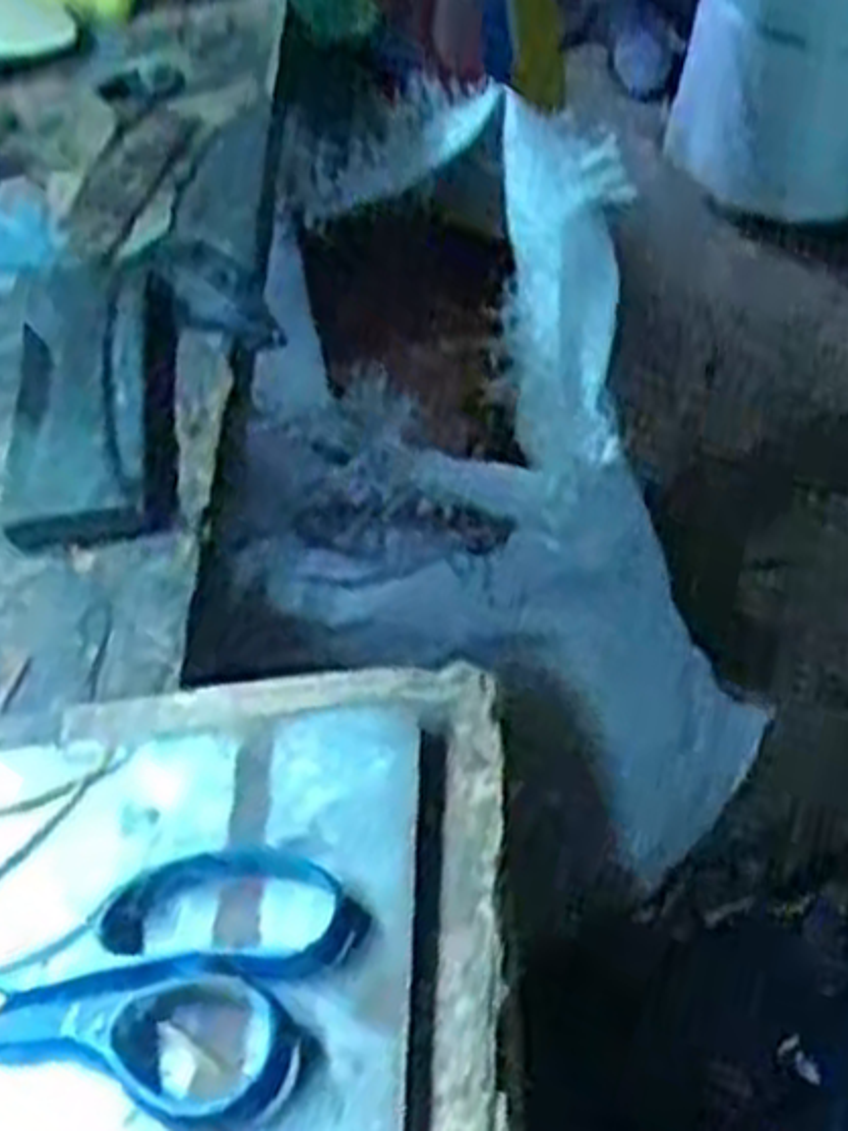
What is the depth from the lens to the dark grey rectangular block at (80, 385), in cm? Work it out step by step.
Opposite edges: (92, 269), (90, 547)
Physical size across the view ~ 10.9 cm
Size in the image = sqrt((92 - 90)**2 + (547 - 269)**2) = 278 px
Focal length ~ 1600 px
Depth = focal length * physical size / size in the image = 1600 * 10.9 / 278 = 62.7 cm
